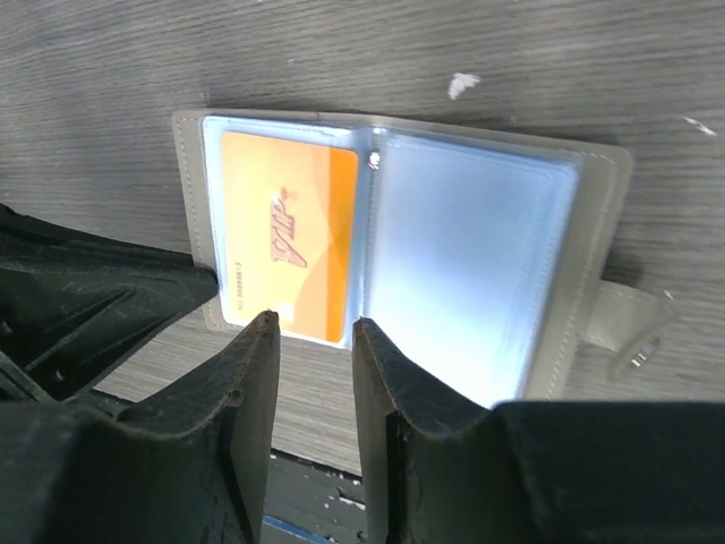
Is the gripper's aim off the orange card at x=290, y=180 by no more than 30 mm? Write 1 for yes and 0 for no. 1
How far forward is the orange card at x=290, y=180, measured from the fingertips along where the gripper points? Approximately 2.4 in
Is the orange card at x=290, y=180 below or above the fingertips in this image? Above
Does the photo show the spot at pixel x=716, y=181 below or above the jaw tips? Above
